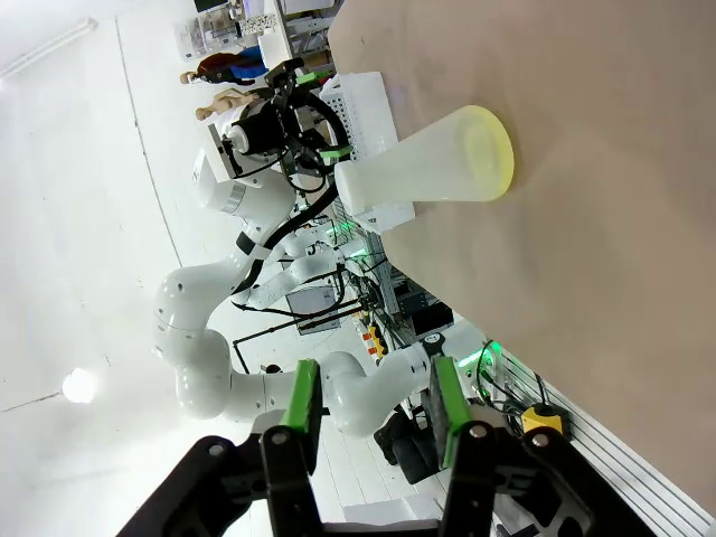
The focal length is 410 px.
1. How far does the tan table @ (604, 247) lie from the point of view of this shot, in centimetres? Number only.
29.3
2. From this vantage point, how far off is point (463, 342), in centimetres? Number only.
89.0
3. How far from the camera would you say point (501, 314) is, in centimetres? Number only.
51.6
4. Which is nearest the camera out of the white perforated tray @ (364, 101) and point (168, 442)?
white perforated tray @ (364, 101)
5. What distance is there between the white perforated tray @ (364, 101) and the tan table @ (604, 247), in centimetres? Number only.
47.6
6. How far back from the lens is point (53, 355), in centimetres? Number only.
396.2
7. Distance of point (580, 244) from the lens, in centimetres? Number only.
32.3
